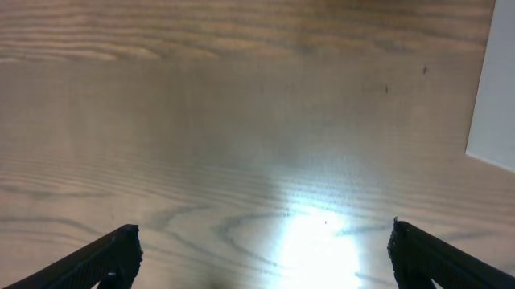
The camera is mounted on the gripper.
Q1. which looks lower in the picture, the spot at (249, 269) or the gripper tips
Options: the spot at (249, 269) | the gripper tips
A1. the spot at (249, 269)

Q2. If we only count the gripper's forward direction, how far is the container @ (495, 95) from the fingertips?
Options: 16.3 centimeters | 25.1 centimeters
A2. 16.3 centimeters

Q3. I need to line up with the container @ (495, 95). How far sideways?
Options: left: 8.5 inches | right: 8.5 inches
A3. right: 8.5 inches

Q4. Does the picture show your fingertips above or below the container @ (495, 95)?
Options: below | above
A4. below

